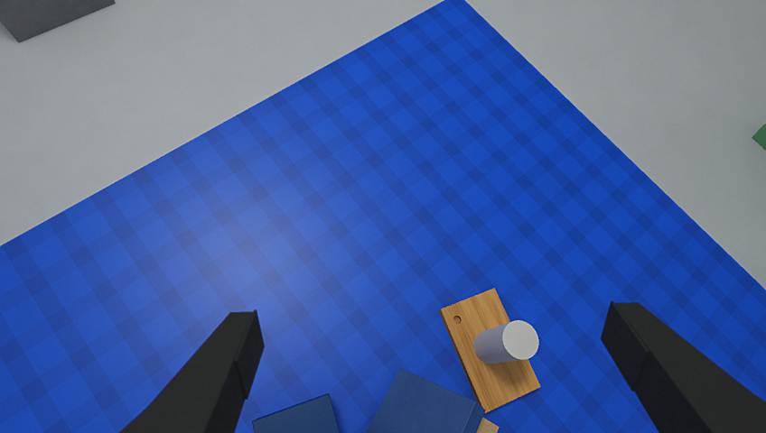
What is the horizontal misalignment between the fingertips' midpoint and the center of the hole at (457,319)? 10.2cm
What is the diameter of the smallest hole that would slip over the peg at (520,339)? 2.8cm
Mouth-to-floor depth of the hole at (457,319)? 0.4cm
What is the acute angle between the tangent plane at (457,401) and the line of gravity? 41°
